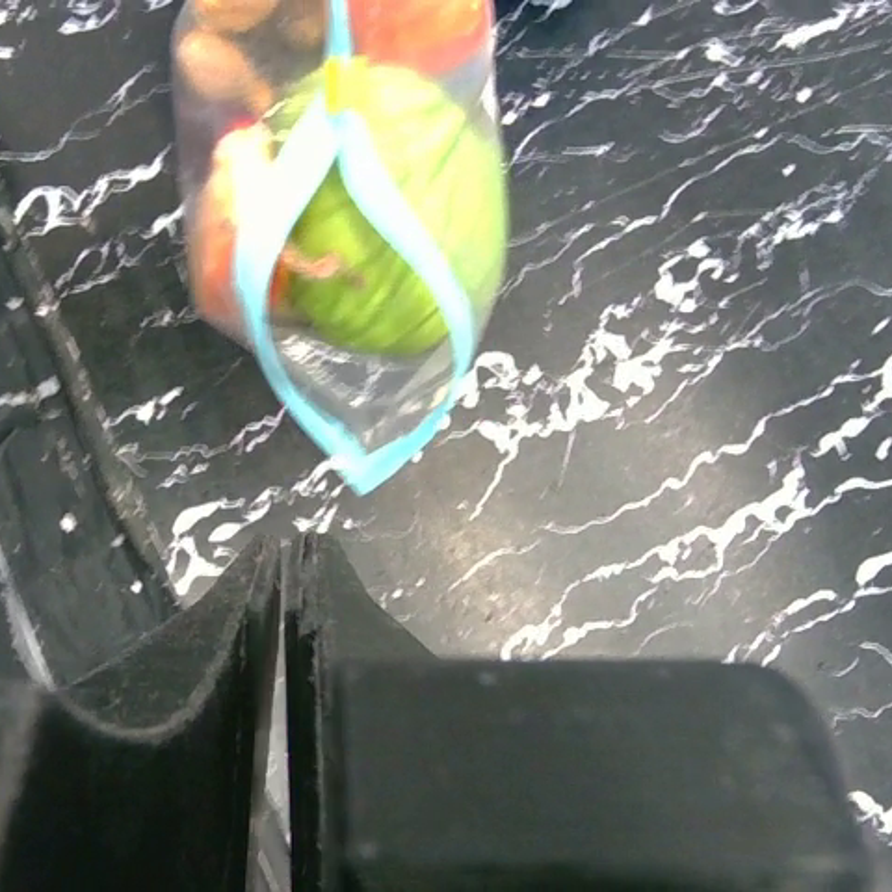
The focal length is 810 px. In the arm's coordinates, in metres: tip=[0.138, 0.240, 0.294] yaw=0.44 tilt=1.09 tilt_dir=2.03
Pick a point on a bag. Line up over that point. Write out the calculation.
Bag: at (337, 110)
Going straight down, the gripper lands at: (326, 599)
Error right in the picture ≈ 0.010 m
Error up in the picture ≈ 0.125 m
Picture right, in the arm's axes = (cos(yaw), sin(yaw)) = (cos(0.44), sin(0.44)) = (0.905, 0.426)
Picture up, in the arm's axes = (-sin(yaw), cos(yaw)) = (-0.426, 0.905)
Move = error right * picture right + error up * picture up = 0.010 * (0.905, 0.426) + 0.125 * (-0.426, 0.905) = (-0.044, 0.117) m
Goal = tip + move = (0.138, 0.240) + (-0.044, 0.117) = (0.094, 0.357) m
Distance to move = sqrt((-0.044)^2 + 0.117^2) = 0.125 m
Lined up before the move (within 0.02 m)? 0.125 >= 0.02, so no
